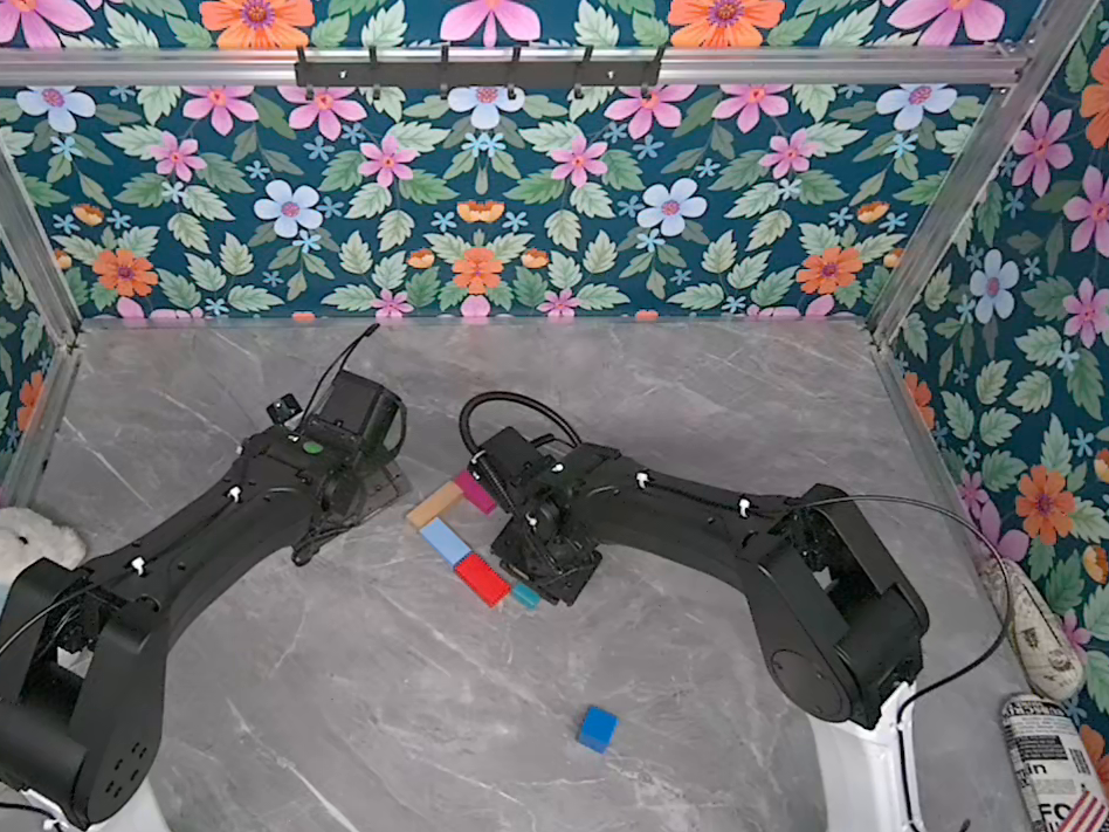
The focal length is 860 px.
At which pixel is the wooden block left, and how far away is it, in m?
(419, 518), 1.014 m
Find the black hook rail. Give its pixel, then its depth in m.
(446, 74), 0.933 m
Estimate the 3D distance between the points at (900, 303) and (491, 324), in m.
0.579
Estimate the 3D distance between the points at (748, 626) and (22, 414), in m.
0.993
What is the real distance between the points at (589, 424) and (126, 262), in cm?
67.0
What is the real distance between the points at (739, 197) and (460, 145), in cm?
37.0
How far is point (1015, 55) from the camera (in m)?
0.930
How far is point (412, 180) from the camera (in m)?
1.090
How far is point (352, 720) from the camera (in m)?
0.877
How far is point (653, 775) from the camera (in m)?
0.840
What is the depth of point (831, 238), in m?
1.157
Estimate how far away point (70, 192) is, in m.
1.095
